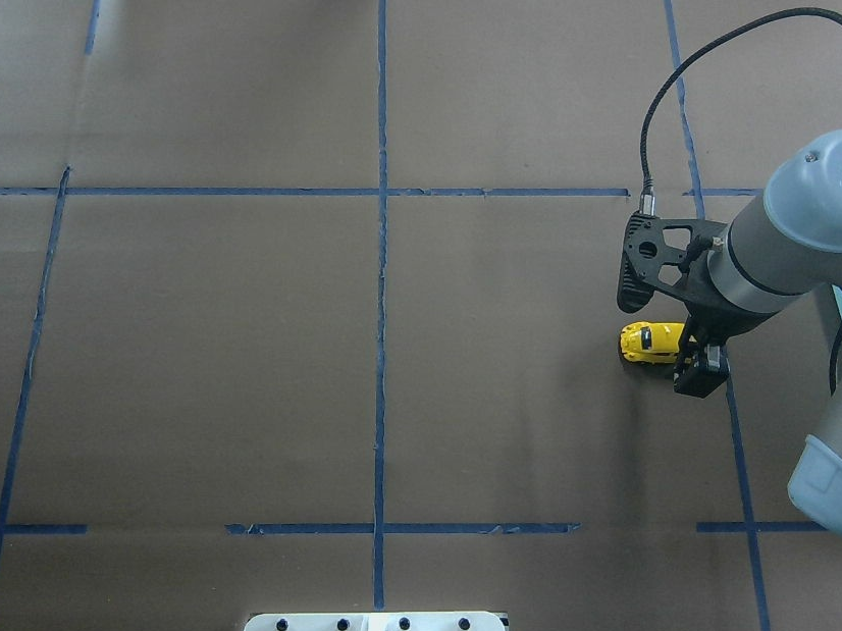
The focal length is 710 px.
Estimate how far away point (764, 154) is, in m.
0.924
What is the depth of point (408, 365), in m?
0.821
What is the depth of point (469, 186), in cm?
90.1
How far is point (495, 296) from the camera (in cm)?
85.4
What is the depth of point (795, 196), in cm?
44.0
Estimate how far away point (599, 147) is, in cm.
92.7
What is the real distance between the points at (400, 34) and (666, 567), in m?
0.735
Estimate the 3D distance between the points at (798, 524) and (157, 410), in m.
0.708
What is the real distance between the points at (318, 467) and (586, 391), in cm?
31.4
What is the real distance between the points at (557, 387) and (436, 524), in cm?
20.3
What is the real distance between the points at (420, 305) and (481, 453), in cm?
18.4
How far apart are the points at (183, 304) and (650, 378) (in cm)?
55.3
